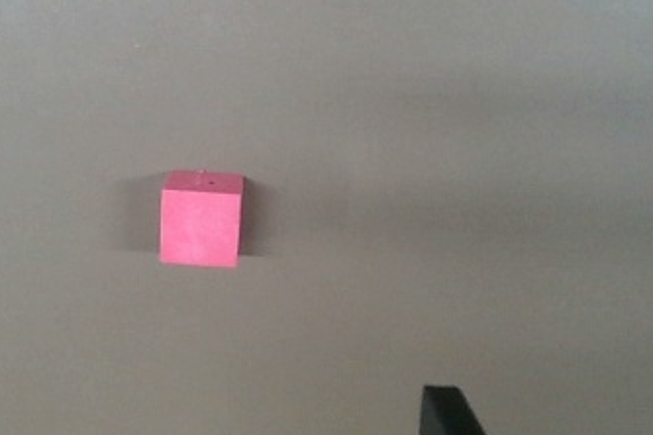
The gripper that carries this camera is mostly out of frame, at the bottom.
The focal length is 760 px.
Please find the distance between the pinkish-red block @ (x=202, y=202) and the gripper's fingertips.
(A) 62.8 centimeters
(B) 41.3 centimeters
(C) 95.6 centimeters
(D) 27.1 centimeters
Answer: B
